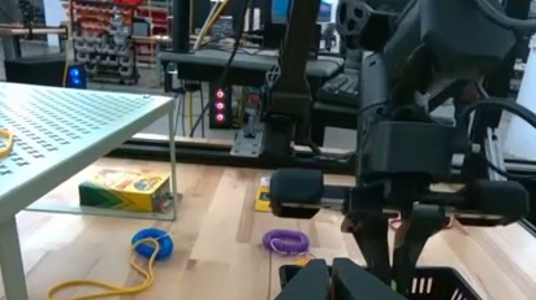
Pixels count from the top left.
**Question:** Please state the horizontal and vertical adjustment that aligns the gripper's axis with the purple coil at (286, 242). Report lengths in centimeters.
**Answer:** Move 1.8 cm to the left and 16.3 cm down.

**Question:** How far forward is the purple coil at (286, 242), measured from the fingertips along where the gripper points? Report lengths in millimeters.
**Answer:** Approx. 359 mm.

